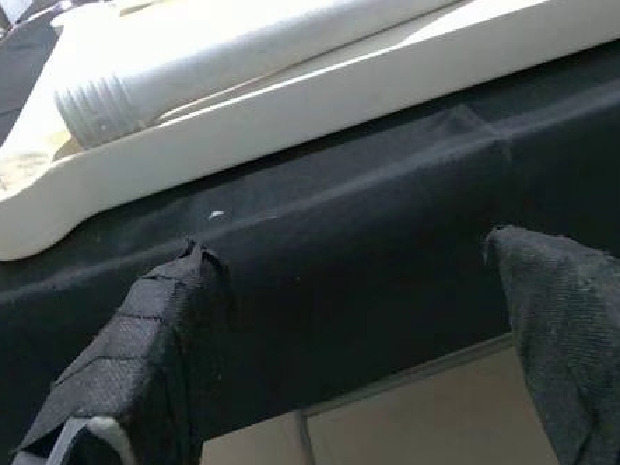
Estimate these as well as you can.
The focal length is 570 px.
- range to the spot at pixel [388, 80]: 0.283 metres
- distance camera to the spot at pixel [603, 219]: 0.280 metres
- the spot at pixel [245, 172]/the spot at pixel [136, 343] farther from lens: The spot at pixel [245, 172]
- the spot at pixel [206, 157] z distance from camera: 0.286 metres
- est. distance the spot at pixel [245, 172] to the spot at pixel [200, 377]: 0.212 metres
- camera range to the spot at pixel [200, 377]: 0.088 metres
